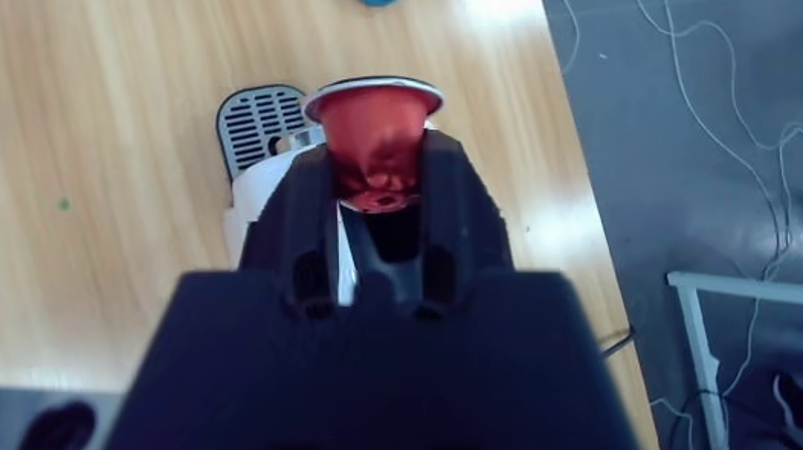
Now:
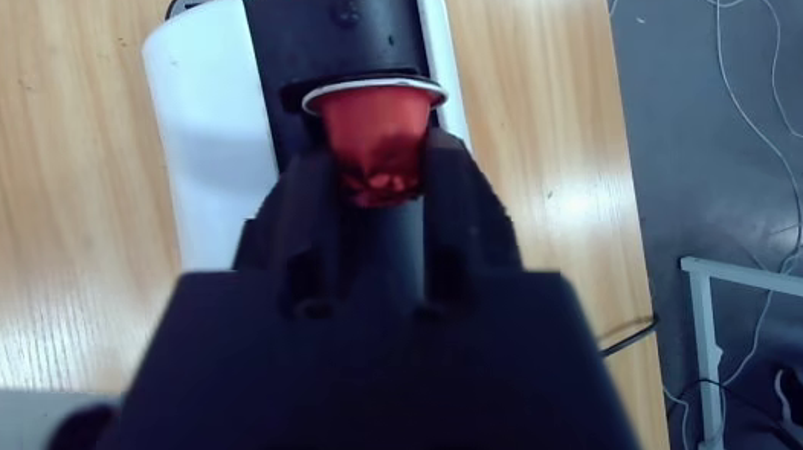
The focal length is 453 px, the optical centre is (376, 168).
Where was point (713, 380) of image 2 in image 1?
[712, 391]
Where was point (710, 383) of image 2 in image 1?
[710, 394]
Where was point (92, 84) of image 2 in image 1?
[157, 175]
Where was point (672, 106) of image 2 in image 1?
[641, 130]
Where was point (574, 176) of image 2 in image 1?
[547, 210]
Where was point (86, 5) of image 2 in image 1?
[150, 114]
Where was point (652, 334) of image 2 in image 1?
[630, 345]
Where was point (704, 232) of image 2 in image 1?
[686, 247]
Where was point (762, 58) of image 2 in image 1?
[719, 80]
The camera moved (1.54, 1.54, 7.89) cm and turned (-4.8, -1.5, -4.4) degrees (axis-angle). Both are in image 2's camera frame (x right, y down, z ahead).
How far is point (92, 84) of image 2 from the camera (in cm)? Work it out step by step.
In image 1: (157, 175)
Lens distortion: small
Corrected for the turn = (157, 175) rotated by (4.8, 1.5, 4.4) degrees = (172, 121)
Disparity in x = 172 − 92 = 80 px
Pixels from centre = 172 − 376 = -204 px
Depth = (focal length × move right − pixels from centre × move ahead) ÷ disparity = (453 × 1.54 − (-204) × 7.89) ÷ 80 = (697.62 − (-1609.56)) ÷ 80 = 2307.18 ÷ 80 = 28.8 cm
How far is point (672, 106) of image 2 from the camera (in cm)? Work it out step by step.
In image 1: (641, 130)
Lens distortion: small
Corrected for the turn = (641, 130) rotated by (4.8, 1.5, 4.4) degrees = (663, 112)
Disparity in x = 663 − 672 = -9 px, too small to triangulate
Estimated depth ≈ 160.1 cm
